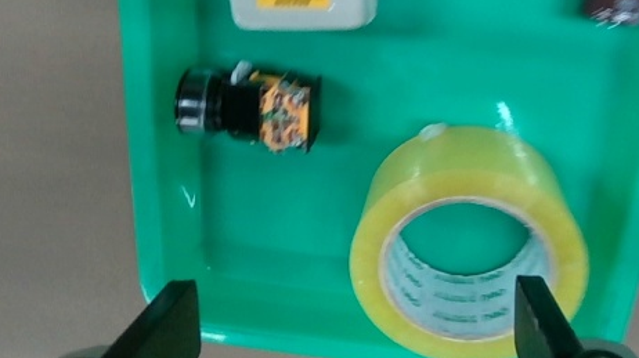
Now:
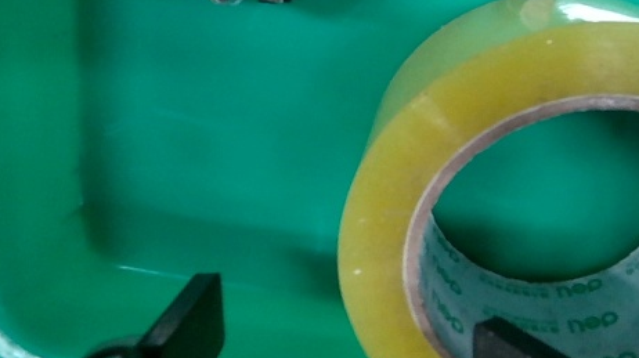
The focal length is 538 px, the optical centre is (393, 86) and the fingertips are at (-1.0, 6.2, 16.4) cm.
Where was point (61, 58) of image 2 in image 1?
[193, 171]
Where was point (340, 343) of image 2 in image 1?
[352, 315]
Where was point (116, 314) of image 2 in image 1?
[223, 303]
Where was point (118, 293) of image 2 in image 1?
[221, 291]
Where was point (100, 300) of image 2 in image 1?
[214, 293]
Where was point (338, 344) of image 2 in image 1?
[351, 316]
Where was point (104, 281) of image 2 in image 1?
[214, 282]
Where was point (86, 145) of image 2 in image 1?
[204, 211]
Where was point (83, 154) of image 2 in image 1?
[203, 215]
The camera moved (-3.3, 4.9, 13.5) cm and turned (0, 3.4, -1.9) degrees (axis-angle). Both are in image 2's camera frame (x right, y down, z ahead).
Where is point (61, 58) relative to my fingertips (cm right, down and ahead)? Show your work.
Same point in image 1: (193, 171)
Lens distortion: small
Corrected for the turn = (193, 171) rotated by (0, -3.4, 1.9) degrees = (153, 166)
Shift in y = 166 - 58 = 108 px
Pixels from centre = 166 - 86 = 80 px
Depth = (focal length · move down - pixels from centre · move ahead) / shift = (538 · 4.9 - 80 · 13.5) / 108 = (2636.2 - 1080) / 108 = 1556.2 / 108 = 14.4 cm
Right of the camera = (x - centre x) · depth / focal length = (61 - 393) · 14.4 / 538 = -8.9 cm
Down from the camera = (y - centre y) · depth / focal length = (58 - 86) · 14.4 / 538 = -0.7 cm
Offset = (right, down, depth) - fingertips = (-8.9, -0.7, 14.4) - (-1.0, 6.2, 16.4) = (-7.9, -6.9, -2.0) cm
Would the fingertips close on that exact spot? no
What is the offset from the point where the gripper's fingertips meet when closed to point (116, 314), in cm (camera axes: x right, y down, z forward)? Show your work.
Same point in image 1: (223, 303)
Lens distortion: small
Corrected for the turn = (223, 303) rotated by (0, -3.4, 1.9) degrees = (180, 301)
Shift in x = 180 - 116 = 64 px
Pixels from centre = 180 - 393 = -213 px
Depth = (focal length · move right - pixels from centre · move ahead) / shift = (538 · (-3.3) - (-213) · 13.5) / 64 = (-1775.4 - (-2875.5)) / 64 = 1100.1 / 64 = 17.2 cm
Right of the camera = (x - centre x) · depth / focal length = (116 - 393) · 17.2 / 538 = -8.9 cm
Down from the camera = (y - centre y) · depth / focal length = (314 - 86) · 17.2 / 538 = 7.3 cm
Offset = (right, down, depth) - fingertips = (-8.9, 7.3, 17.2) - (-1.0, 6.2, 16.4) = (-7.9, 1.1, 0.8) cm
Would the fingertips close on that exact spot? no
